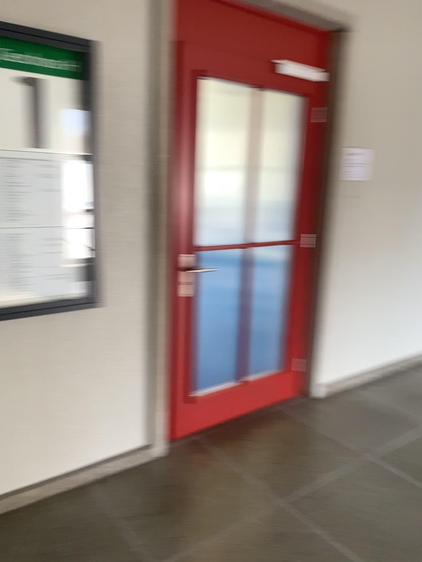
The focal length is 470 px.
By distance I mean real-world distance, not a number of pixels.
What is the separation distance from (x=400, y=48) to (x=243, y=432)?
2669mm

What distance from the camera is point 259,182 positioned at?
109 inches

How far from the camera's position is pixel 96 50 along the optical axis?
6.54ft

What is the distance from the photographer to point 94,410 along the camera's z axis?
91.1 inches

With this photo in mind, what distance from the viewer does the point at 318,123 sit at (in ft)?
9.72

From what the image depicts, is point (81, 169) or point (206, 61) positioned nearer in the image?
point (81, 169)

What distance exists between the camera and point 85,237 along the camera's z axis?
2.09 m

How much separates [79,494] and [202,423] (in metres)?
0.84

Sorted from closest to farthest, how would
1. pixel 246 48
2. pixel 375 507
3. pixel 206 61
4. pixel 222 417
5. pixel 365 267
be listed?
pixel 375 507
pixel 206 61
pixel 246 48
pixel 222 417
pixel 365 267

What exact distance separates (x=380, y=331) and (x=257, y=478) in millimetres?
1843

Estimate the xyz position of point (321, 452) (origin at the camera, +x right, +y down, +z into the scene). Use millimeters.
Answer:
(607, 964, 2617)

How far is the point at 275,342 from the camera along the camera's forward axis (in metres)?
3.14

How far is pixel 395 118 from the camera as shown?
3225mm

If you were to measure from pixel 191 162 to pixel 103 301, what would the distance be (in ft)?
2.77

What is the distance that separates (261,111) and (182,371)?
1547 mm

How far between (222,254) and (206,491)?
1.25 meters

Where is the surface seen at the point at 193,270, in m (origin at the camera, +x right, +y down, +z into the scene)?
(-0.10, -0.05, 2.60)

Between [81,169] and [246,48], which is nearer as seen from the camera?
[81,169]

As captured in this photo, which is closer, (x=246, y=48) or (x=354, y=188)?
(x=246, y=48)

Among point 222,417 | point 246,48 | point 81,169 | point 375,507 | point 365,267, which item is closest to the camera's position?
point 81,169

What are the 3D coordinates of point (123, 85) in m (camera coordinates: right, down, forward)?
(-0.39, -0.86, 2.09)

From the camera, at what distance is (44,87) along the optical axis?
6.18ft

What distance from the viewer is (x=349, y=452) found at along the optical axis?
2.63 m
